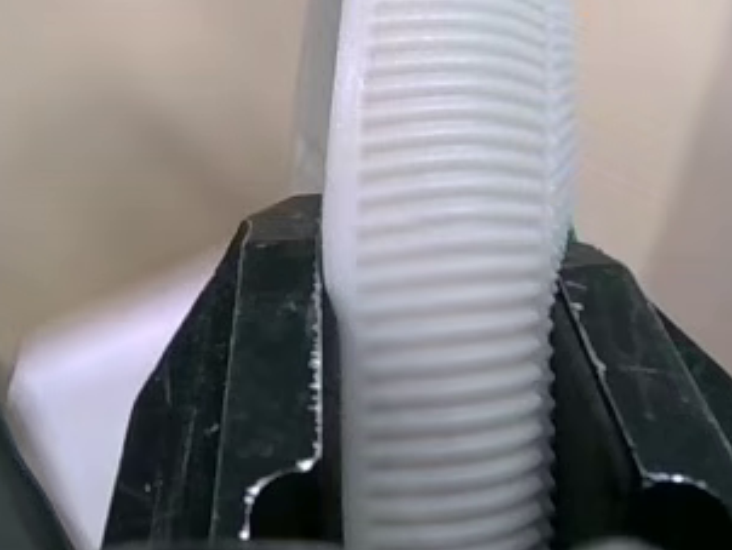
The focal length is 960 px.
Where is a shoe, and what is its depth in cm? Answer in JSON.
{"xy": [442, 182], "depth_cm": 7.1}
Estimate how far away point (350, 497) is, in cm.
6.8
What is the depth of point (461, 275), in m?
0.07
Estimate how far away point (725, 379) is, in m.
0.07
